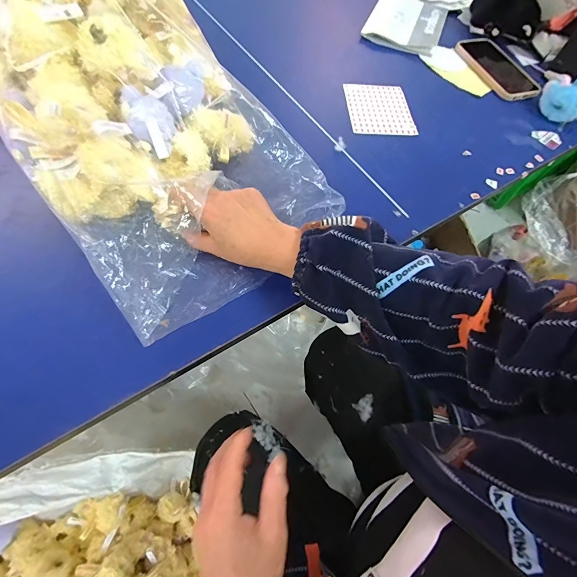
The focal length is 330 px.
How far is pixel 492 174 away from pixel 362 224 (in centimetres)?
30.1

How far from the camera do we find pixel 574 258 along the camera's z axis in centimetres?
73.7

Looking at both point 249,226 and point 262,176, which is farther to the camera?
point 262,176

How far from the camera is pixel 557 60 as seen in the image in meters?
0.58

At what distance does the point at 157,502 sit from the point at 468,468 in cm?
63.5

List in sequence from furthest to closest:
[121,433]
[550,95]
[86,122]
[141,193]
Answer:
1. [121,433]
2. [550,95]
3. [141,193]
4. [86,122]

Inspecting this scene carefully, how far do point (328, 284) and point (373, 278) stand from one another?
4.0cm

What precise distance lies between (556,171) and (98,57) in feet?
4.07

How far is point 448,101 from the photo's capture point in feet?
1.74

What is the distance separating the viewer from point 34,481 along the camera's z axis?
0.52 meters

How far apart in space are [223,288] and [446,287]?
215mm

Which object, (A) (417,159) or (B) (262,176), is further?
(A) (417,159)

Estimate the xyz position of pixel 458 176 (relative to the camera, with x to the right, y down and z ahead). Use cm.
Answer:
(24.3, -16.0, 47.1)

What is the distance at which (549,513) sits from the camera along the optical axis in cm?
19.1

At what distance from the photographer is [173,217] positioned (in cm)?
35.0

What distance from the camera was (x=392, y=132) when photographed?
49.7 cm

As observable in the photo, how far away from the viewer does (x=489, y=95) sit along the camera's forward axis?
0.56 meters

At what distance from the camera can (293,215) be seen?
1.289 feet

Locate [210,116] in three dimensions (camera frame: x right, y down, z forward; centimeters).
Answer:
(-9.0, -19.9, 37.8)

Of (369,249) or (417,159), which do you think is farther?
(417,159)

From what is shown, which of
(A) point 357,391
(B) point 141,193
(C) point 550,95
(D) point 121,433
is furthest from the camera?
(D) point 121,433

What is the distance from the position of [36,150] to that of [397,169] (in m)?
0.41

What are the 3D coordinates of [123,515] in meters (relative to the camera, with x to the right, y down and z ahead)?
(-0.296, 0.407, 0.609)
